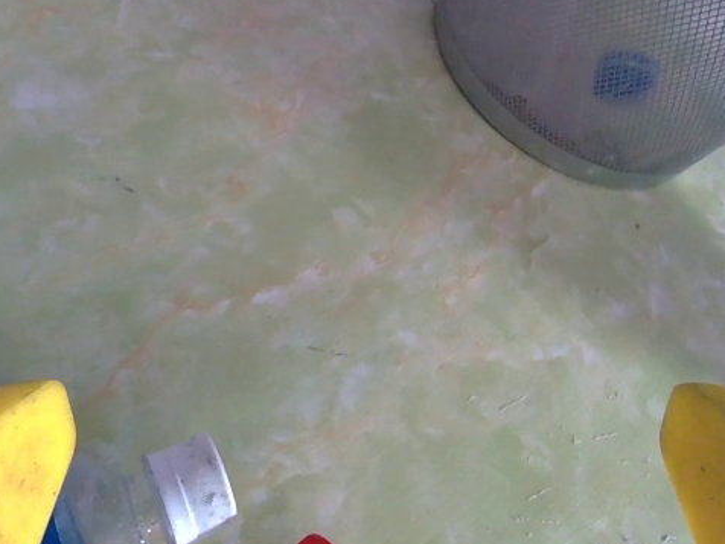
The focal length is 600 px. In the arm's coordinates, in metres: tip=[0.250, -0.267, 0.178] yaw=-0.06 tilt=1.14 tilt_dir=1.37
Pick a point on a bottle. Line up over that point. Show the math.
Bottle: at (162, 509)
Where the gripper would land: (233, 503)
Error right in the image ≈ -0.026 m
Error up in the image ≈ -0.009 m
Image right, in the arm's axes = (cos(yaw), sin(yaw)) = (cos(-0.06), sin(-0.06)) = (0.998, -0.060)
Image up, in the arm's axes = (-sin(yaw), cos(yaw)) = (0.060, 0.998)
Move = error right × image right + error up × image up = -0.026 × (0.998, -0.060) + (-0.009) × (0.060, 0.998) = (-0.026, -0.007) m
Goal = tip + move = (0.250, -0.267) + (-0.026, -0.007) = (0.224, -0.274) m
Distance to move = √((-0.026)² + (-0.007)²) = 0.027 m
Lined up before moving (within 0.02 m)? 0.027 ≥ 0.02, so no
